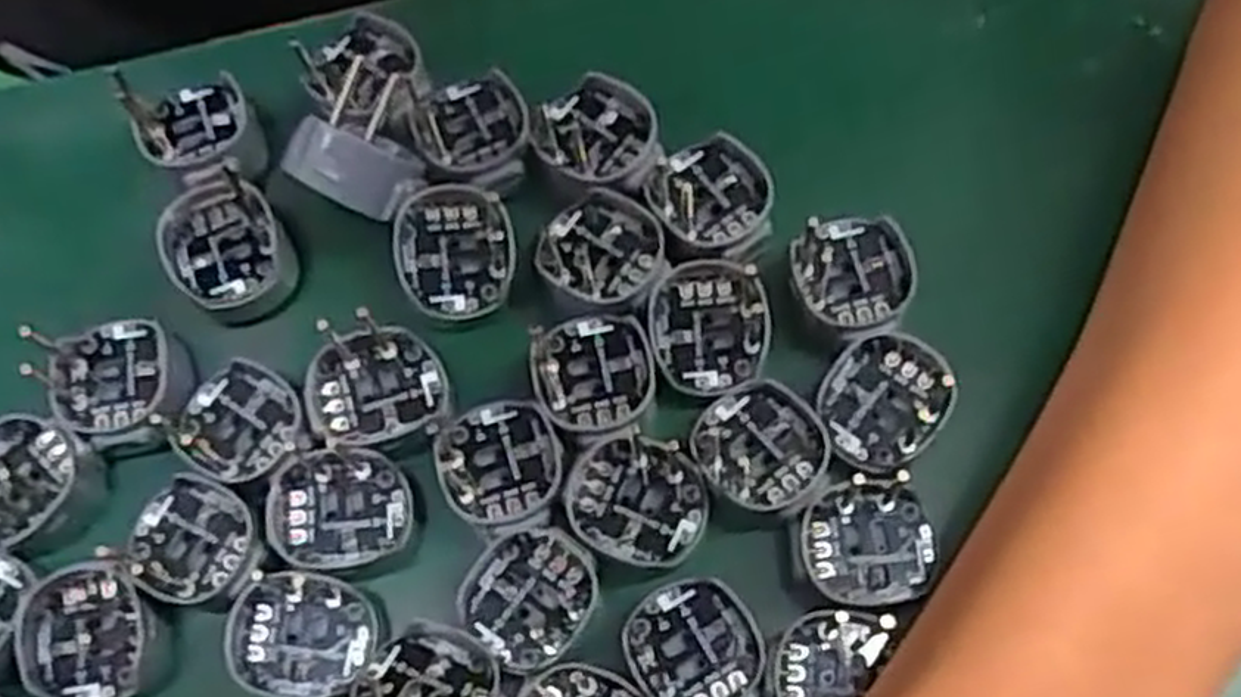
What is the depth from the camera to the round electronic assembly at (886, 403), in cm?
22.9
